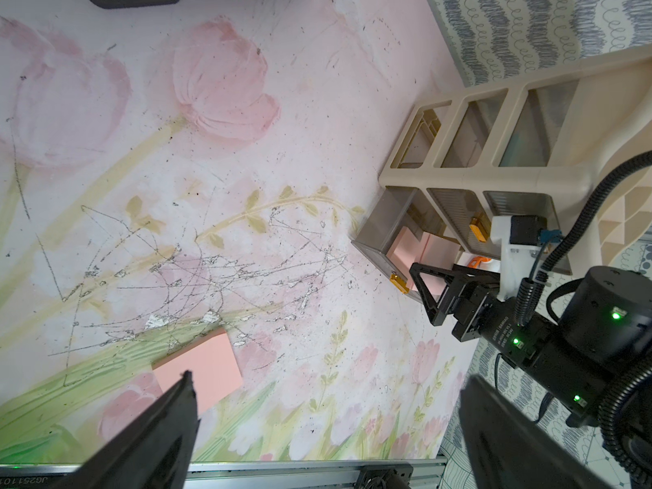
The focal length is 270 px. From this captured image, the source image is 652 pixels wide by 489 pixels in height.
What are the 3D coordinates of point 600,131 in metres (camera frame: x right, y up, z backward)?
(0.255, 0.098, -0.248)

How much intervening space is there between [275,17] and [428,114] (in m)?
0.259

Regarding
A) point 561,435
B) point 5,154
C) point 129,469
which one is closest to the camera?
point 129,469

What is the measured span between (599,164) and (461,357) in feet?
2.047

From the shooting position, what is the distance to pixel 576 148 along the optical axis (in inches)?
10.13

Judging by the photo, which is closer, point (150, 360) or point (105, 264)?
point (105, 264)

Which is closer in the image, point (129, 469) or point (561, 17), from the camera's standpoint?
point (129, 469)

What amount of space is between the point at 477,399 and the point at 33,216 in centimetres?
31.6

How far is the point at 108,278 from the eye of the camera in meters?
0.255

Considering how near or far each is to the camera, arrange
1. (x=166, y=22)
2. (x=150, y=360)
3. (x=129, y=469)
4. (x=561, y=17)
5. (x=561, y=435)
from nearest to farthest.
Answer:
(x=129, y=469) → (x=166, y=22) → (x=150, y=360) → (x=561, y=17) → (x=561, y=435)

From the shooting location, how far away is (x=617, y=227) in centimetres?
32.5

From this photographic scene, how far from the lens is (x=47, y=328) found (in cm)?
23.6

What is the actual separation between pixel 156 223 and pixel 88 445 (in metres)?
0.208

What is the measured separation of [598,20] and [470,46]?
0.583 feet

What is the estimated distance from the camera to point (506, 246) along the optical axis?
0.986 ft

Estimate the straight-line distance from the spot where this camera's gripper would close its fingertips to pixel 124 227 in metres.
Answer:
0.253

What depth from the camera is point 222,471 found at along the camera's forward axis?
0.360 m

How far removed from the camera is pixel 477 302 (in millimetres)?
297

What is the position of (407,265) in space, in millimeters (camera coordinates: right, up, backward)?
(122, -28, -408)

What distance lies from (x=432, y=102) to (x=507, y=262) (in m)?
0.264

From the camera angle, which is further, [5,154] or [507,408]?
[5,154]

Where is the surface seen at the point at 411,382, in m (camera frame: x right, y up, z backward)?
(0.188, -0.282, -0.605)

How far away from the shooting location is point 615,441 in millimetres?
218

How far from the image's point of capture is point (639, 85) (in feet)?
0.795

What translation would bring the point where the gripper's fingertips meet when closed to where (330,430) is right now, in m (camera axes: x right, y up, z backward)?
(0.006, -0.247, -0.376)

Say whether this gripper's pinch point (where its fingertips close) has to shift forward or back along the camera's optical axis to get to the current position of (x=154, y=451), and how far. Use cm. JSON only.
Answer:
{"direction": "back", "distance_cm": 2.1}

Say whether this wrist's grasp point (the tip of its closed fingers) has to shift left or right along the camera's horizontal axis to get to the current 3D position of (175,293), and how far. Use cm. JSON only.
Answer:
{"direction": "left", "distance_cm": 15.9}
